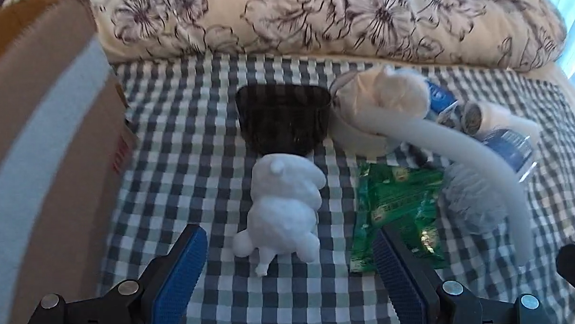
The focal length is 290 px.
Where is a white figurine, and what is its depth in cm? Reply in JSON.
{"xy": [285, 183], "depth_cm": 17.9}
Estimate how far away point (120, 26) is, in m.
0.268
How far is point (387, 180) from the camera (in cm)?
21.6
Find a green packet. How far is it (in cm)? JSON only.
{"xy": [399, 196], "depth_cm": 20.2}
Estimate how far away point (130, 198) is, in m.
0.206
